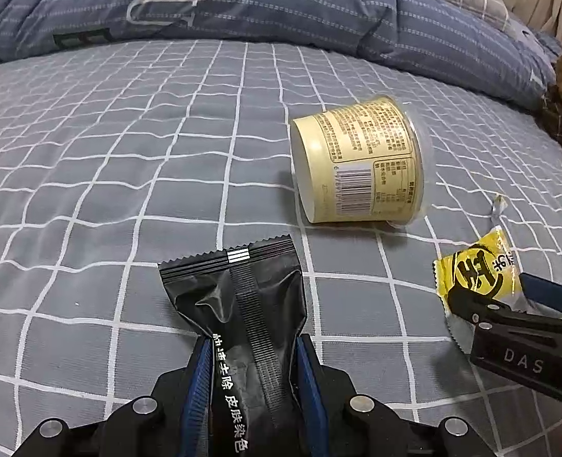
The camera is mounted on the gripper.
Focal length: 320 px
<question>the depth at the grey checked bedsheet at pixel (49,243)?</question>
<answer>Roughly 6.1in.</answer>
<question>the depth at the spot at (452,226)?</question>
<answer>Roughly 8.7in.</answer>
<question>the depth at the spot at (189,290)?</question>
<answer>Roughly 4.7in.</answer>
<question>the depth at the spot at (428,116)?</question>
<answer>Roughly 16.3in.</answer>
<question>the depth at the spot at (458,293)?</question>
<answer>Roughly 6.4in.</answer>
